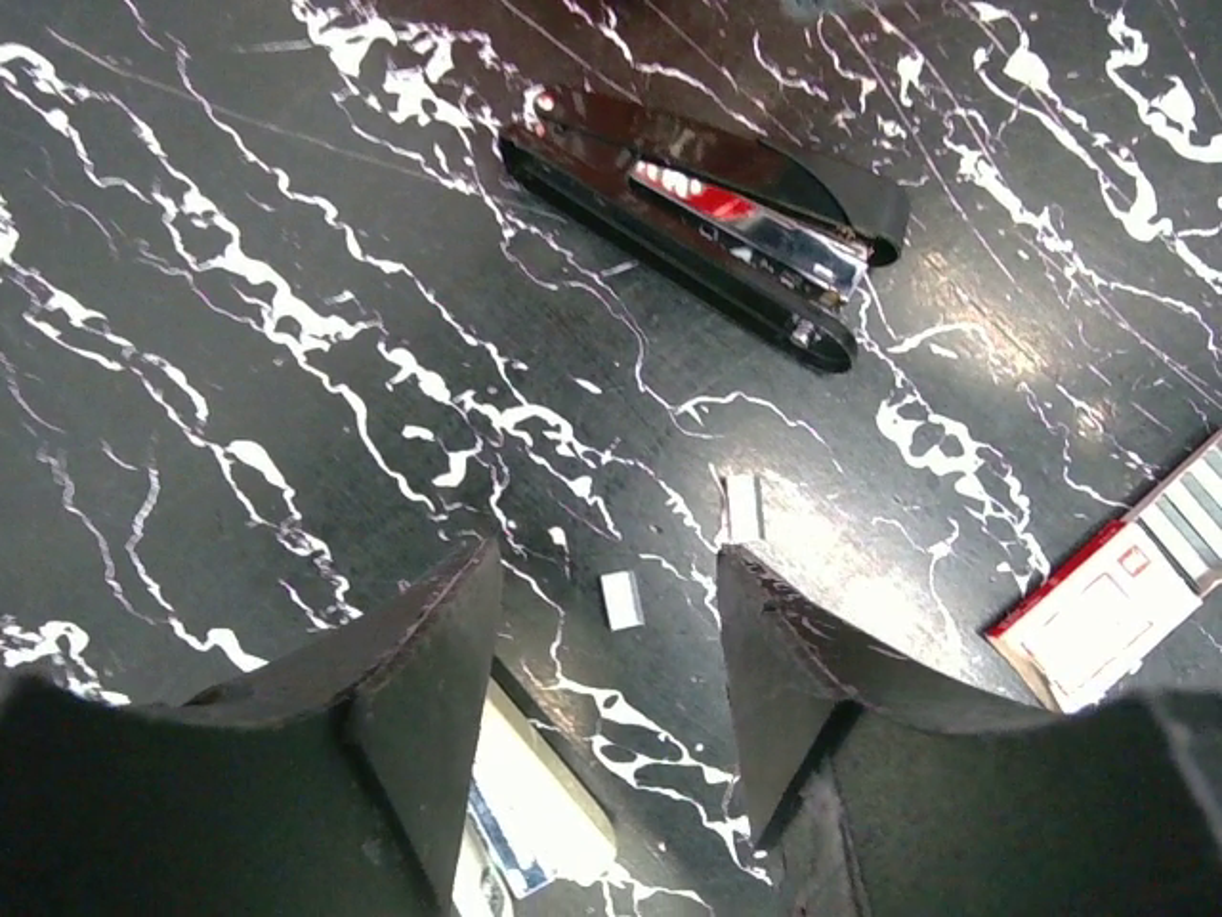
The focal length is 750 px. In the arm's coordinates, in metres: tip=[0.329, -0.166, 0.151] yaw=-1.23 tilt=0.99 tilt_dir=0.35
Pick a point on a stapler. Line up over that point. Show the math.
Stapler: pixel (766, 228)
Spot straight below the gripper: (612, 560)
Offset right in the picture ≈ 0.055 m
Offset up in the picture ≈ 0.122 m
Picture right, in the arm's axes = (cos(yaw), sin(yaw)) = (cos(-1.23), sin(-1.23)) = (0.334, -0.942)
Picture up, in the arm's axes = (-sin(yaw), cos(yaw)) = (0.942, 0.334)
Move = offset right × picture right + offset up × picture up = 0.055 × (0.334, -0.942) + 0.122 × (0.942, 0.334) = (0.133, -0.011) m
Goal = tip + move = (0.329, -0.166) + (0.133, -0.011) = (0.462, -0.177) m
Length of the move = √(0.133² + (-0.011)²) = 0.133 m
Lined up already (within 0.02 m)? 0.133 ≥ 0.02, so no
